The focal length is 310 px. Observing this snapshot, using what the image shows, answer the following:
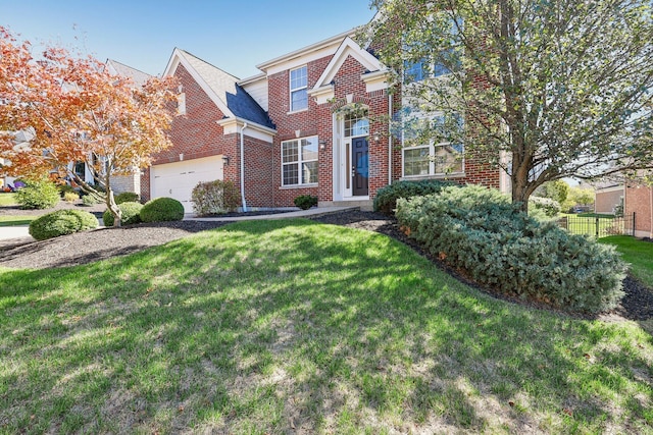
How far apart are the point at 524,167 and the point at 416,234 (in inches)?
100

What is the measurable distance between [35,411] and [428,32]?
274 inches

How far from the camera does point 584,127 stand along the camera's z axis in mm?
4750

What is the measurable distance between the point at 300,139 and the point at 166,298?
1110 centimetres

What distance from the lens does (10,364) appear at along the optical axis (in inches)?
103

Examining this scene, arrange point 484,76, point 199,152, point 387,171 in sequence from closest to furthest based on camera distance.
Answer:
point 484,76
point 387,171
point 199,152

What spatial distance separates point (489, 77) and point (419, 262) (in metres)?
3.88

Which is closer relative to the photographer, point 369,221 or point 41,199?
point 369,221

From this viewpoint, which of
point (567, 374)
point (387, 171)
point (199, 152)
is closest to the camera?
point (567, 374)

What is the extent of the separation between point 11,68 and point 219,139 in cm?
765

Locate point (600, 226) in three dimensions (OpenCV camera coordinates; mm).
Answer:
(13308, 446, 14891)

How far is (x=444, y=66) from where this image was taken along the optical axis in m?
5.95

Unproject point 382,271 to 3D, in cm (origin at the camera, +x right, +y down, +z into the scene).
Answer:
(86, 84, 473)

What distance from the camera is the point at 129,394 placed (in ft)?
7.63

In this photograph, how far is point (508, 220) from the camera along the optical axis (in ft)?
17.7

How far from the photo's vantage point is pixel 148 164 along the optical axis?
854 centimetres

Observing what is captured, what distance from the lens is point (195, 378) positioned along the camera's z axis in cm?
251

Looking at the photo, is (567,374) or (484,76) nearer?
(567,374)

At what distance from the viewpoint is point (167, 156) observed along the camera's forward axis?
49.3 feet

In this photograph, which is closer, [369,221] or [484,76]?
[484,76]

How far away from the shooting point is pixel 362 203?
33.8 feet

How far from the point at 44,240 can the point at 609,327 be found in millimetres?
10516

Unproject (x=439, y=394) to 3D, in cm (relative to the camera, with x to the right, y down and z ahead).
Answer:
(92, 145, 250)
